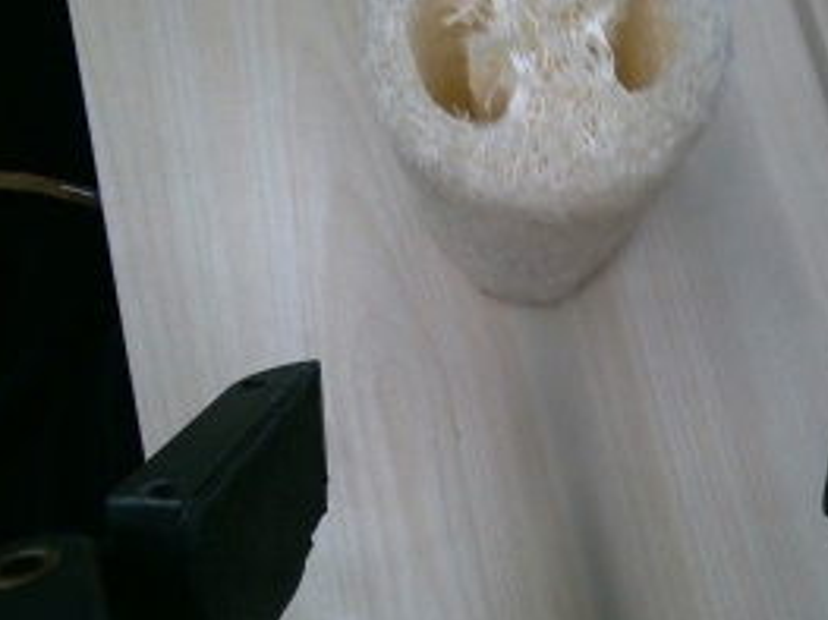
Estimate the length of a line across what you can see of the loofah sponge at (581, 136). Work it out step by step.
True size ≈ 5.2 cm
Edge pixels: (391, 136), (694, 136)
Size in pixels = 694 - 391 = 303 px
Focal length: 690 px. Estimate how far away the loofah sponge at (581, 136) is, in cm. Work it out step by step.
Depth = focal length × true size / size in pixels = 690 × 5.2 / 303 = 11.8 cm
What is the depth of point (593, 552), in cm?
17.7
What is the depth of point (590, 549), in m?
0.177
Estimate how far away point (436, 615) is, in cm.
17.7
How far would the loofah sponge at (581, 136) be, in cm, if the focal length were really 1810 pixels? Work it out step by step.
Depth = focal length × true size / size in pixels = 1810 × 5.2 / 303 = 31.1 cm
